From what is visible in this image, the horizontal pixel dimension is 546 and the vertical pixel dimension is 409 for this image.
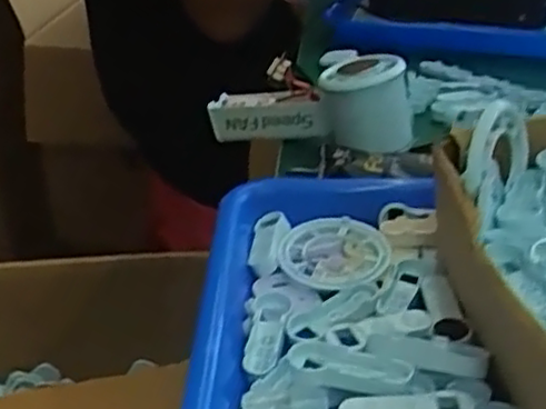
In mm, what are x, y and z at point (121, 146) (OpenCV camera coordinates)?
(-257, -99, 1281)

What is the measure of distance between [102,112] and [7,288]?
20.83 inches

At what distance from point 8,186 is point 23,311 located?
68.2 cm

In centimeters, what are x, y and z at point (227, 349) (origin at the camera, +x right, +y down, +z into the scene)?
(-2.0, 6.4, 33.2)

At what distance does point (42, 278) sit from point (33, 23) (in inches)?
23.19

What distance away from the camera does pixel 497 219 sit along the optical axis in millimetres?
322

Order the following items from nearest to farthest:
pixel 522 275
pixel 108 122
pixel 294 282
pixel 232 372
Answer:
pixel 522 275, pixel 232 372, pixel 294 282, pixel 108 122

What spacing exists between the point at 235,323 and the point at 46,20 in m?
0.989

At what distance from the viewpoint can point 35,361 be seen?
2.716 ft

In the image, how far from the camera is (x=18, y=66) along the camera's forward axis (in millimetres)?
1297

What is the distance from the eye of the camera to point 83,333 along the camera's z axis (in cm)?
82.4

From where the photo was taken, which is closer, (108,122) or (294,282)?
(294,282)

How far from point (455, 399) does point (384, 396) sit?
0.027 metres

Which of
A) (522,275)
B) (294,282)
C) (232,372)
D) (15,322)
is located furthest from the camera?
(15,322)

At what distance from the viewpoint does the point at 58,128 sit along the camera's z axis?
4.396 ft

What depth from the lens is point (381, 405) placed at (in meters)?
0.291

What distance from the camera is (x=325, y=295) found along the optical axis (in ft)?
1.201

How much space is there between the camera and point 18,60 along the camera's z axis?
50.78 inches

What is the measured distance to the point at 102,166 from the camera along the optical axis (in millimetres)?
1335

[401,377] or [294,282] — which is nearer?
[401,377]

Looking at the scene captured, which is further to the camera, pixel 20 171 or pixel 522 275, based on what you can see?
pixel 20 171

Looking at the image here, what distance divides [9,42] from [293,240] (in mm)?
1032

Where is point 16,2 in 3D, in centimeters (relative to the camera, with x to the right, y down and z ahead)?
(-41.9, -32.9, 122.7)
